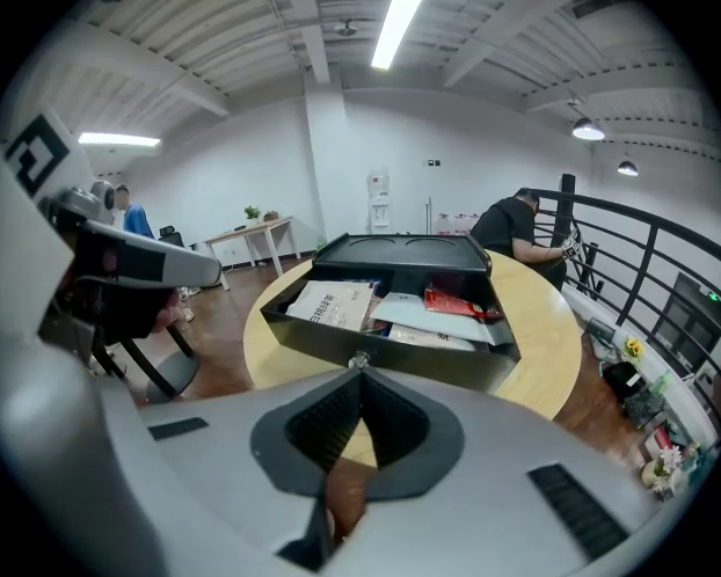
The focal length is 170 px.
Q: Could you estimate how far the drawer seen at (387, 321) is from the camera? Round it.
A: I'd say 0.18 metres.
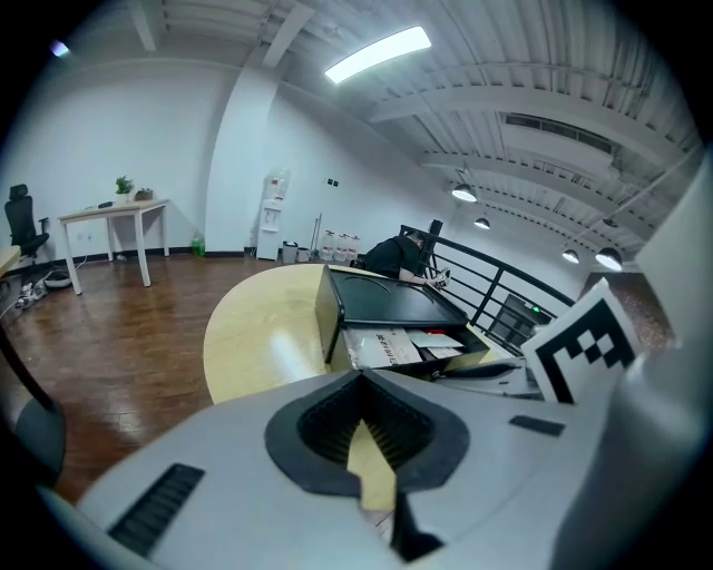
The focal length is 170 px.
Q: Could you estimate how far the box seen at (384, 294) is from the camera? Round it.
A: I'd say 0.27 metres.
